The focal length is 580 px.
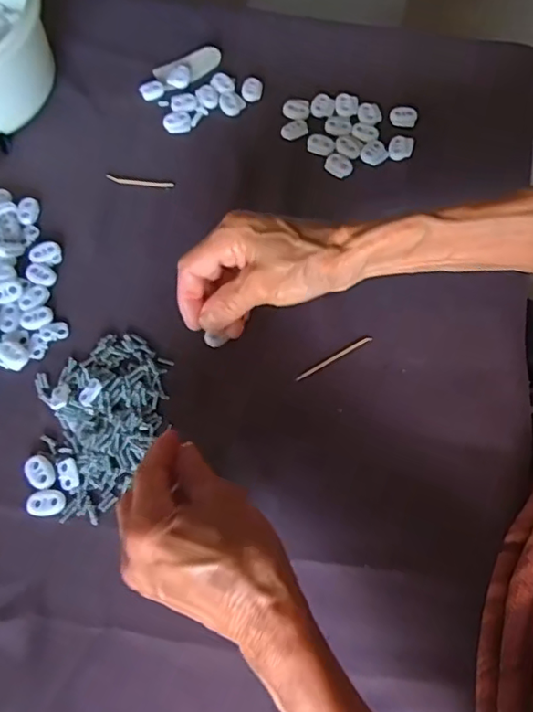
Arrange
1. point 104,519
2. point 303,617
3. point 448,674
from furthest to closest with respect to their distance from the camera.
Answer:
1. point 104,519
2. point 448,674
3. point 303,617

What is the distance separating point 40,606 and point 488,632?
0.256m

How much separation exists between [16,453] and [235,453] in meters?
0.140

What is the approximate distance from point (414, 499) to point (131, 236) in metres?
0.280

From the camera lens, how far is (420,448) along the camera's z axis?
37.8 centimetres

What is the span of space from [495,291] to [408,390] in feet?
0.310

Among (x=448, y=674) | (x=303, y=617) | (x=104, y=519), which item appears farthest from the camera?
(x=104, y=519)

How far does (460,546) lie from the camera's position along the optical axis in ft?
1.158

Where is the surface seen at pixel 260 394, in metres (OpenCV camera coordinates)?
(-0.004, 0.025, 0.389)

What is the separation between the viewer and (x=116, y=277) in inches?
17.13

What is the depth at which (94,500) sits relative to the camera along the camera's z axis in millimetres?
367

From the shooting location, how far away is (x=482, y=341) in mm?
396

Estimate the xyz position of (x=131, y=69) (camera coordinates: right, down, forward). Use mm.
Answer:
(-116, -246, 502)

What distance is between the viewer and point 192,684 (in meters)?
0.333

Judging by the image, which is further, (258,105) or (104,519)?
(258,105)

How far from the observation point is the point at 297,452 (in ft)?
1.232

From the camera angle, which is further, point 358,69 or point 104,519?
point 358,69

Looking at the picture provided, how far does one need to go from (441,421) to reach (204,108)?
317 mm

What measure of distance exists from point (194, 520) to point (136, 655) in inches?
4.40

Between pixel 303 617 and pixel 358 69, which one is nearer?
pixel 303 617

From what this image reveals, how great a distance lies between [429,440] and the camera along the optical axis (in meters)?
0.380

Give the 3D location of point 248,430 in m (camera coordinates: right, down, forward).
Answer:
(-0.011, 0.049, 0.380)

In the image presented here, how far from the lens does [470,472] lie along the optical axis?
37.0cm
